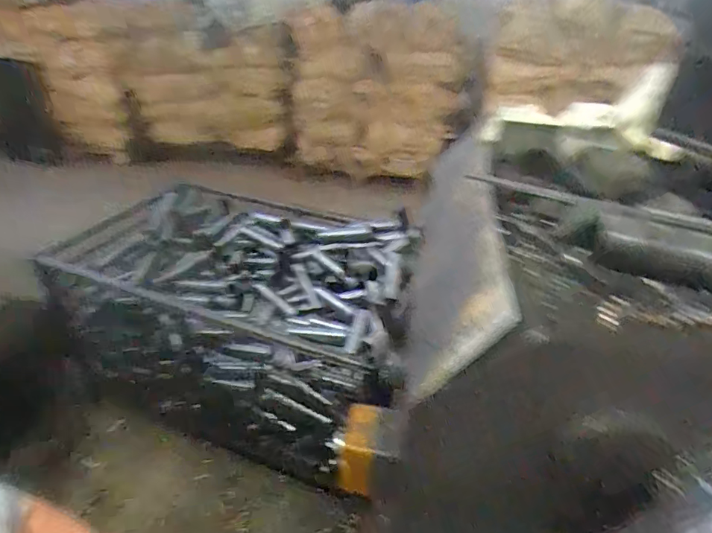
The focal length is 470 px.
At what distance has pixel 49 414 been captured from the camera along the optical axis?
1.486m

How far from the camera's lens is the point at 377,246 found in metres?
1.518

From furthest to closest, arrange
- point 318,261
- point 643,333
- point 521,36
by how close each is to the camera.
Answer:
point 521,36 → point 318,261 → point 643,333

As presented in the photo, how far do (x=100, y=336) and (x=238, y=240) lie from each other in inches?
20.97

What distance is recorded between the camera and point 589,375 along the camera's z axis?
0.410 metres

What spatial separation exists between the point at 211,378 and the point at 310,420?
0.320 meters

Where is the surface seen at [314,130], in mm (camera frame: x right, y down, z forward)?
(-241, -800, 2761)

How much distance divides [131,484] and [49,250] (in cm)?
77.4

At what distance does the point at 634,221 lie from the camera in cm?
44.8

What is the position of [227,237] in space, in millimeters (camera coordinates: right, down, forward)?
(-464, -106, 1690)

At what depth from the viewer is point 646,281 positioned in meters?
0.416

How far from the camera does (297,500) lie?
136.4 cm

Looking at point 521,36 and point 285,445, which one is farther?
point 521,36

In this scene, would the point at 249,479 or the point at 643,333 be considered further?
the point at 249,479

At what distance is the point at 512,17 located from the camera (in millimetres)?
2447

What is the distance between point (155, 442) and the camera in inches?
58.25

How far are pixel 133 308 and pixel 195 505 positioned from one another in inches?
24.39

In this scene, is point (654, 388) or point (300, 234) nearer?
point (654, 388)

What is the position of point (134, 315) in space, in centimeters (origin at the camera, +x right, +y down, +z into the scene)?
(-66.3, 14.6, 140.7)

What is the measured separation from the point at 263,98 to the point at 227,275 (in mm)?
1497

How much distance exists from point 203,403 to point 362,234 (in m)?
0.718

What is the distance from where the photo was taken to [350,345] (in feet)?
4.201

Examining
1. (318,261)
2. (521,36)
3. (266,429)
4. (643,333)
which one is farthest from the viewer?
(521,36)
